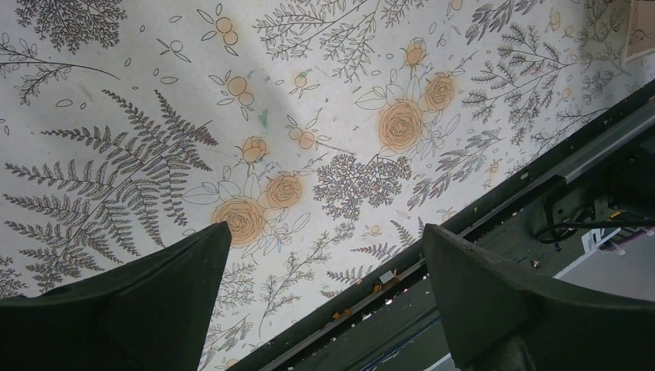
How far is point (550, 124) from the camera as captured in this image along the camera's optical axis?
0.314 m

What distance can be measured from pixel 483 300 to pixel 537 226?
319 mm

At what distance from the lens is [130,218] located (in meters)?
0.226

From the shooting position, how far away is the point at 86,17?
18.3 centimetres

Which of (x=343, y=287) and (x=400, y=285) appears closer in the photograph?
(x=343, y=287)

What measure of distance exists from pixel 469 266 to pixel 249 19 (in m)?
0.192

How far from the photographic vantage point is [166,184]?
0.226 m

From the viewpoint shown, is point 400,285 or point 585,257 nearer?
point 400,285

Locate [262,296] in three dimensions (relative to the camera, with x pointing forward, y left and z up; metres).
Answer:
(0.280, 0.056, -0.091)

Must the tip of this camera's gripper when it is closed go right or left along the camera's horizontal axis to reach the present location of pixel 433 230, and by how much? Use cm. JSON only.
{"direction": "right", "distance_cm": 4.6}

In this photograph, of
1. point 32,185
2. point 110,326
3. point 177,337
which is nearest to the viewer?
point 110,326

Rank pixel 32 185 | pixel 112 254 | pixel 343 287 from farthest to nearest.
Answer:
pixel 343 287 → pixel 112 254 → pixel 32 185

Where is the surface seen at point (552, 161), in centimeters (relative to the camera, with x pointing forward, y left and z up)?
(33.7, -22.9, 2.8)

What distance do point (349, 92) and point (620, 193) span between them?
1.038ft

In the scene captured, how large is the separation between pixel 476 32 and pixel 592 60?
0.441ft

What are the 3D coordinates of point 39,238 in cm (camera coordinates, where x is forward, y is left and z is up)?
(21.3, 18.8, -3.2)

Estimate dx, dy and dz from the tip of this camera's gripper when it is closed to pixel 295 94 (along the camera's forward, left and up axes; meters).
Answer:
(0.083, 0.021, 0.085)

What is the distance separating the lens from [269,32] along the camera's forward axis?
0.214m

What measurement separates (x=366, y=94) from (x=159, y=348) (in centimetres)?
20.9

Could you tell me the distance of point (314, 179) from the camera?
0.848 ft

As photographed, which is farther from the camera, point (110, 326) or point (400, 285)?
point (400, 285)

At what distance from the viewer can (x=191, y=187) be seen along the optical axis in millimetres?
232

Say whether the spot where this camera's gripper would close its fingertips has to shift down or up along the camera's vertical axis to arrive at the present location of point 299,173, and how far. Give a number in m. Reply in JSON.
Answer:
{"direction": "up", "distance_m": 0.030}

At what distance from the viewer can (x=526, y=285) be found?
78 mm

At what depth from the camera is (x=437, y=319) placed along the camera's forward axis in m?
0.352

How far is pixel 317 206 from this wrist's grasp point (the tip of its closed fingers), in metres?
0.118

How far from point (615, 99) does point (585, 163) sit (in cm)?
6.7
